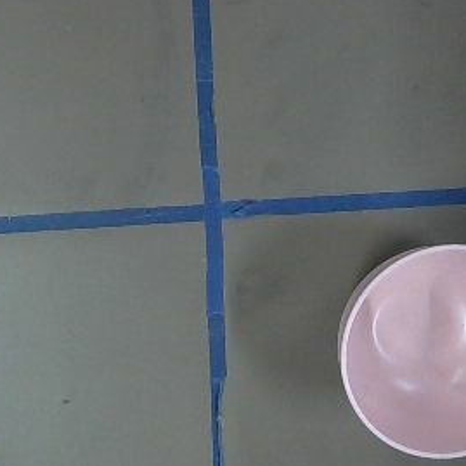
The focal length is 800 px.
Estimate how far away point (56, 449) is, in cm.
48.1
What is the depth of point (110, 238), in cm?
46.6
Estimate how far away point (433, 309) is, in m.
0.479
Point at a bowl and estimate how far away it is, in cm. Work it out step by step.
Pixel: (446, 342)
Edges: (447, 245), (447, 458)
Size in pixels = 458 - 245 = 213 px
True size: about 11.9 cm
Depth = focal length * true size / size in pixels = 800 * 11.9 / 213 = 44.7 cm
